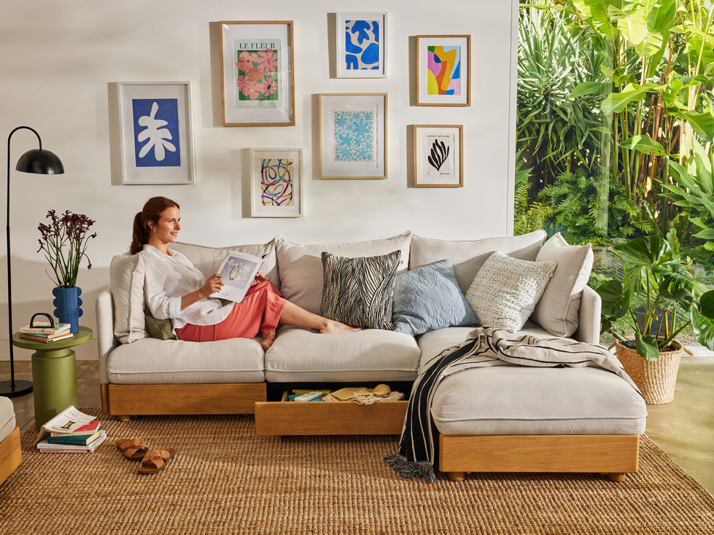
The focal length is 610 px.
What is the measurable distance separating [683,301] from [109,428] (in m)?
2.90

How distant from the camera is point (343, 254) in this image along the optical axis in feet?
11.5

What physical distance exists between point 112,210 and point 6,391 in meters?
1.25

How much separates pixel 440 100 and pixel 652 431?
2.27m

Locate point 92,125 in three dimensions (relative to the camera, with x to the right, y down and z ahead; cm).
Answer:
(-169, -90, 387)

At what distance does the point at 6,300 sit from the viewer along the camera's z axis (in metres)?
3.99

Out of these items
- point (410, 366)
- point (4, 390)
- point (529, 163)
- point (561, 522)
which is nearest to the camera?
point (561, 522)

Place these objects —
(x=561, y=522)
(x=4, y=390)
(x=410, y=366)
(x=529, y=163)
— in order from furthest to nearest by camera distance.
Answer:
(x=529, y=163) → (x=4, y=390) → (x=410, y=366) → (x=561, y=522)

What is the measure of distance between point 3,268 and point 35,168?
118 centimetres

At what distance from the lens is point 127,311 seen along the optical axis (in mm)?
2977

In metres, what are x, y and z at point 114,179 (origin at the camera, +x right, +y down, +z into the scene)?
(-1.56, -0.57, 3.91)

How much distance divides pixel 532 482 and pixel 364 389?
835mm

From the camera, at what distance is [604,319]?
330 centimetres

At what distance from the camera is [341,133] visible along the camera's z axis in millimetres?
3889

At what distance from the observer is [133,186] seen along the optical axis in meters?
3.92

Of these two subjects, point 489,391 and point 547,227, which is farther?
point 547,227

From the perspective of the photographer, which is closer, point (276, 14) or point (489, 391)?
point (489, 391)

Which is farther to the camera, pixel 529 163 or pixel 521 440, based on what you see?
pixel 529 163

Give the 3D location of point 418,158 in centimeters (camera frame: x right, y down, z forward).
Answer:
(40, -70, 391)

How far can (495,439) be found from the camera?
91.0 inches

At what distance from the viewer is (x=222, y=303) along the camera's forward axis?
317cm

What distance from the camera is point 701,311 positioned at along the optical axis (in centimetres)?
314

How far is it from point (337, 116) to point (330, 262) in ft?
3.49
